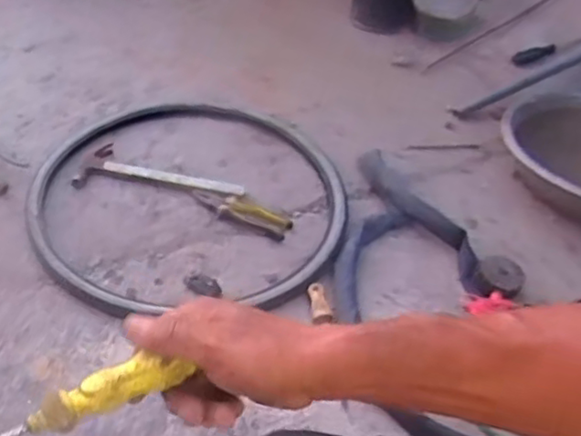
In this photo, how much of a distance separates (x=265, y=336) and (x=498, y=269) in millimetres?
860

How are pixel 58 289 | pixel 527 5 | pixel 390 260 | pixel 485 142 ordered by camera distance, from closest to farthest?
pixel 58 289, pixel 390 260, pixel 485 142, pixel 527 5

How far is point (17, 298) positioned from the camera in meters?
1.025

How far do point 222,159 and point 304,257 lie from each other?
0.306 meters

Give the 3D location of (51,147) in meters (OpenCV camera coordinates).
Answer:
(-0.489, -0.145, 1.280)

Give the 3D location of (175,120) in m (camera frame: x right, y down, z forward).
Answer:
(-0.248, -0.207, 1.382)

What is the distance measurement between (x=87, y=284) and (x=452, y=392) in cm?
73.5

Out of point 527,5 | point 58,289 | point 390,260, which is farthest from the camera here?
point 527,5

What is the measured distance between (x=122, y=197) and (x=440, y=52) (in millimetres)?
950

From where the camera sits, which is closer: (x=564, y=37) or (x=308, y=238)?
(x=308, y=238)

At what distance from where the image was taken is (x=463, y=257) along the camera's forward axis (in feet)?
3.915

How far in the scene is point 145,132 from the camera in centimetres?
135.9

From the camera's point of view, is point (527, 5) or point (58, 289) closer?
point (58, 289)

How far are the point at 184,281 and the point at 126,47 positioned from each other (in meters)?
0.962

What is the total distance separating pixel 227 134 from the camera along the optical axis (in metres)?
1.391

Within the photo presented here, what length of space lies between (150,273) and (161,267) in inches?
0.97

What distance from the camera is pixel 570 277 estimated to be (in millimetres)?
1207

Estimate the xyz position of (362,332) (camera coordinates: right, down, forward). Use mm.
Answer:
(43, 73, 426)

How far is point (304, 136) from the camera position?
1417mm

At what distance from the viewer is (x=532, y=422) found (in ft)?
1.466

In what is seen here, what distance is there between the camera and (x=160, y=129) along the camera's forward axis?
136.7 centimetres

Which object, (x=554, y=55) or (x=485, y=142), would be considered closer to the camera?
(x=485, y=142)

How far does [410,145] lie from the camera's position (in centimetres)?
145.6
